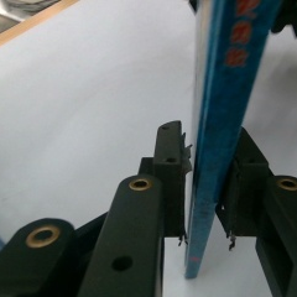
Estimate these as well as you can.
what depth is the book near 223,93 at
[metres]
Roughly 0.061 metres.
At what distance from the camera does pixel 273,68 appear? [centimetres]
Estimated at 29.9 centimetres.
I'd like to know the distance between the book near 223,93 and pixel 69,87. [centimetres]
They're about 28.3 centimetres apart.
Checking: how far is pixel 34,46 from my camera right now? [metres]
0.377 metres.
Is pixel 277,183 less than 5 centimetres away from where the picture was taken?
No
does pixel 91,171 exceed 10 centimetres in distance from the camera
Yes
